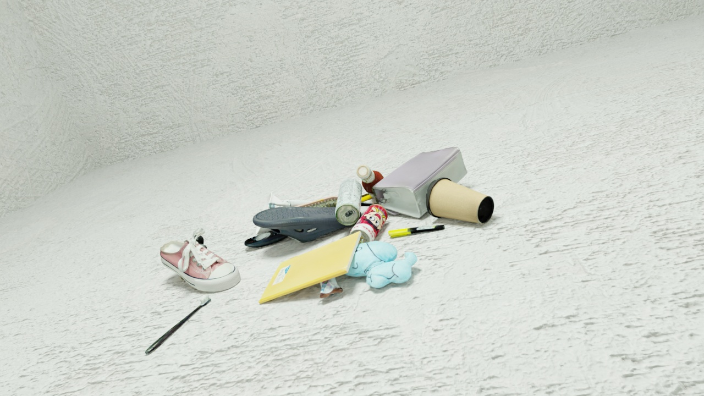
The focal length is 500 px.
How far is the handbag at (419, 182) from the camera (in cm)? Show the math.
Edge pixels: (386, 209), (459, 149)
Actual size across the view: about 23.3 cm
Size in the image = sqrt((459 - 386)^2 + (209 - 149)^2) = 94 px
Distance = focal length * actual size / size in the image = 500 * 23.3 / 94 = 123.9 cm
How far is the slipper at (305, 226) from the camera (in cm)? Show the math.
Edge pixels: (255, 225), (345, 226)
Actual size across the view: about 21.8 cm
Size in the image = sqrt((345 - 255)^2 + (226 - 225)^2) = 90 px
Distance = focal length * actual size / size in the image = 500 * 21.8 / 90 = 121.1 cm
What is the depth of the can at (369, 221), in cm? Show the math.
Edge pixels: (384, 208), (359, 242)
Actual size across the view: about 9.5 cm
Size in the image = sqrt((384 - 359)^2 + (242 - 208)^2) = 42 px
Distance = focal length * actual size / size in the image = 500 * 9.5 / 42 = 113.1 cm
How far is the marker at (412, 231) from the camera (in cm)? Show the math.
Edge pixels: (388, 234), (444, 226)
Actual size across the view: about 12.4 cm
Size in the image = sqrt((444 - 388)^2 + (234 - 226)^2) = 57 px
Distance = focal length * actual size / size in the image = 500 * 12.4 / 57 = 108.8 cm
